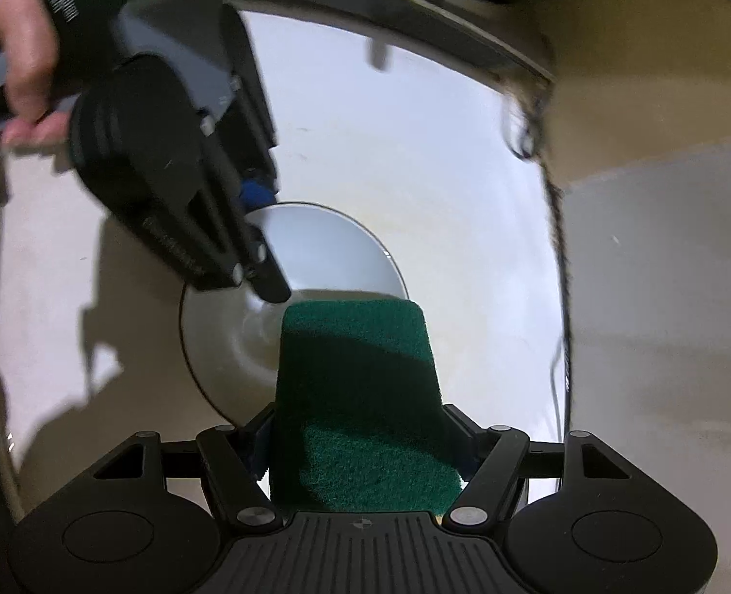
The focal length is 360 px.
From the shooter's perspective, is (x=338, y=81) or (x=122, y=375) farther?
(x=338, y=81)

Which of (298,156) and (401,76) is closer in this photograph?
(298,156)

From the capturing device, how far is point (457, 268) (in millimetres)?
299

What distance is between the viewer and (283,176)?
0.756ft

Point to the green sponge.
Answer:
(358, 387)

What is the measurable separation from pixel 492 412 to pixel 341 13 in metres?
0.39

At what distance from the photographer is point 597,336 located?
12.62 inches

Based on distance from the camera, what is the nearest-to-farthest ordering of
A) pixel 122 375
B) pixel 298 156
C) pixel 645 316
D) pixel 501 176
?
pixel 122 375, pixel 298 156, pixel 645 316, pixel 501 176

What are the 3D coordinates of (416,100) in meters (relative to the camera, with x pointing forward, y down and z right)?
(0.300, -0.183, 0.047)

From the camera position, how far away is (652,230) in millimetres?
260

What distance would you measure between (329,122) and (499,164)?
192 millimetres

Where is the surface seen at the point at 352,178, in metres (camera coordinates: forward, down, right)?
(0.257, -0.087, -0.009)

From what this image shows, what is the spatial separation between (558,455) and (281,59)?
0.986 ft

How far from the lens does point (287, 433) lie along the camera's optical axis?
0.352 ft

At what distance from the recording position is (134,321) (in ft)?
0.58

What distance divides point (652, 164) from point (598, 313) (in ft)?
0.54

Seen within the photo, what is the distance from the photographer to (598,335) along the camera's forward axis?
1.048 ft

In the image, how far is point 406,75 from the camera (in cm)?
29.8
